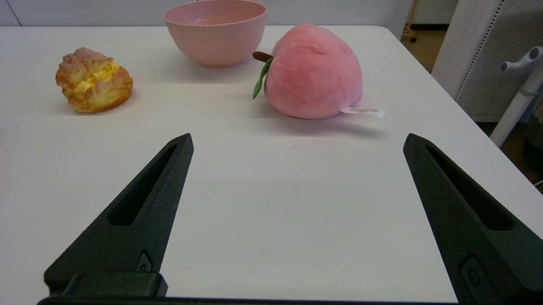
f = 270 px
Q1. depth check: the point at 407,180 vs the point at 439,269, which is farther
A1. The point at 407,180.

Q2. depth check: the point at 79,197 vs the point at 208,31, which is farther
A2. The point at 208,31.

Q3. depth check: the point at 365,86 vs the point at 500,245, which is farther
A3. The point at 365,86.

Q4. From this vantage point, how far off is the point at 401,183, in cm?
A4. ~23.3 cm.

